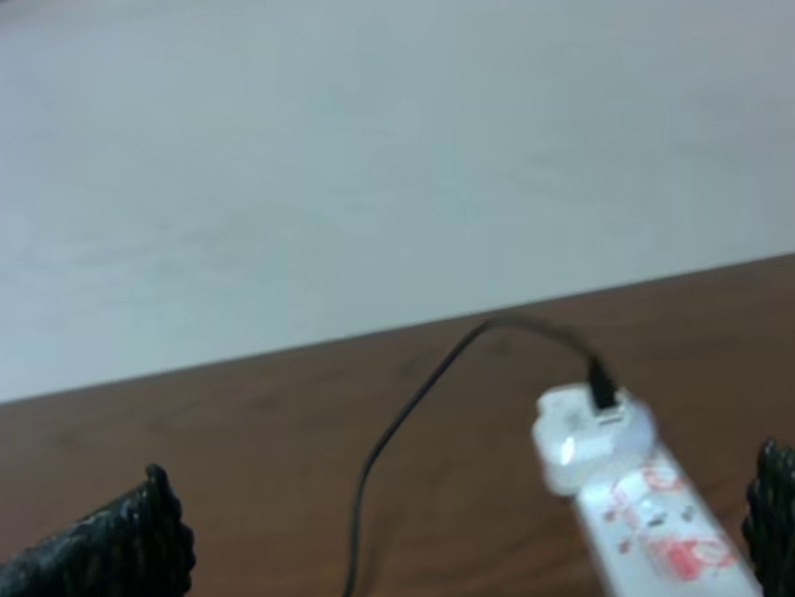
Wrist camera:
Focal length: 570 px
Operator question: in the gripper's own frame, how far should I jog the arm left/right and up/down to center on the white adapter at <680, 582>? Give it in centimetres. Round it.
11 cm right, 16 cm down
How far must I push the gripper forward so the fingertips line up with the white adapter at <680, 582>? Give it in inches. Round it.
5 in
